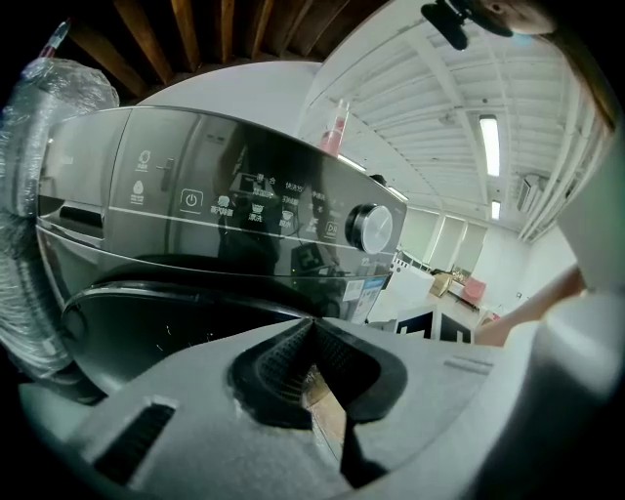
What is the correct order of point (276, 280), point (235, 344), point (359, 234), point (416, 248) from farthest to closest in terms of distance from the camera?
1. point (416, 248)
2. point (359, 234)
3. point (276, 280)
4. point (235, 344)

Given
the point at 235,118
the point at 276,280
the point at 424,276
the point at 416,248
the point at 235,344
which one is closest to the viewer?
the point at 235,344

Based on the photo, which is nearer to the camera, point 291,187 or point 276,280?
point 291,187

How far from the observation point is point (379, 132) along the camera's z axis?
7.358 feet

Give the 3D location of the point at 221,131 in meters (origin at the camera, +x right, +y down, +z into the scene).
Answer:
(-0.073, -0.091, 0.088)

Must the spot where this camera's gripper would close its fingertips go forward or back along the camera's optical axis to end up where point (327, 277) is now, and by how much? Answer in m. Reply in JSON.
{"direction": "forward", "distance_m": 0.070}

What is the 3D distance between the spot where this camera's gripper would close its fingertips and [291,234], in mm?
77

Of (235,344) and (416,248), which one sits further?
(416,248)

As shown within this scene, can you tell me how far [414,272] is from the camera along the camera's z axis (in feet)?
8.744

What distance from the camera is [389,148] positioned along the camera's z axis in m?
2.646

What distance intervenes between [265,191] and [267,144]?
0.137ft

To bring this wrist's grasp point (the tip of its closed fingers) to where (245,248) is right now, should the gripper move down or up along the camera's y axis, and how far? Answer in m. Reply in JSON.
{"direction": "up", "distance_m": 0.051}

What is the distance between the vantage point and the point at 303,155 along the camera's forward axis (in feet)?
0.409

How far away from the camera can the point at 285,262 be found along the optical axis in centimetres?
14.7

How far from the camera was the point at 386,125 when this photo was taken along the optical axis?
197.6 cm

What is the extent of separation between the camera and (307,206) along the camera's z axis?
14.0 centimetres

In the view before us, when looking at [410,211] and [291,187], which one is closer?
[291,187]

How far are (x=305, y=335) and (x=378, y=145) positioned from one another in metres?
3.686

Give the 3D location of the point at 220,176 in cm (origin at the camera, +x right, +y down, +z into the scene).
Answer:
(-7.4, -5.5, 9.9)

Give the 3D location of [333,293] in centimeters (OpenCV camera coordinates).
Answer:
(2.8, 6.5, 19.5)

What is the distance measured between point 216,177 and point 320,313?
0.653 ft

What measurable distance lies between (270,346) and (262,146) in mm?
144

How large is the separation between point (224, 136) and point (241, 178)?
3.8cm

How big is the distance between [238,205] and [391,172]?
15.537ft

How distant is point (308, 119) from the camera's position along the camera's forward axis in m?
2.439

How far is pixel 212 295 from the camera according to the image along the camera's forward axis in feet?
0.347

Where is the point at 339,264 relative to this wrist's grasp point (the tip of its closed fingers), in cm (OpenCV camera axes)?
(2.5, -3.0, 7.3)
